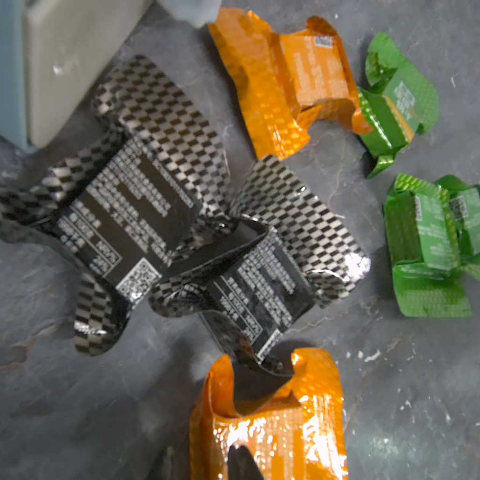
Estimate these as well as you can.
(1) In the left-right direction, how far is the orange cookie packet at x=290, y=433 from the fingers? Answer in cm. Use a full sentence.
Solution: Relative to the jaws, the side-to-side position of the orange cookie packet at x=290, y=433 is 3.2 cm to the right.
(2) In the left-right direction, how far is the green packet at x=436, y=222 from the fingers? Answer in cm. Use a full sentence.
Solution: Relative to the jaws, the side-to-side position of the green packet at x=436, y=222 is 13.8 cm to the right.
(3) Tell me whether the green packet at x=436, y=222 is above or below the gripper axis in the wrist view, and how far. Answer in cm. Use a full sentence.
Solution: The end-effector-frame vertical offset from the gripper line to the green packet at x=436, y=222 comes out to 3.4 cm up.
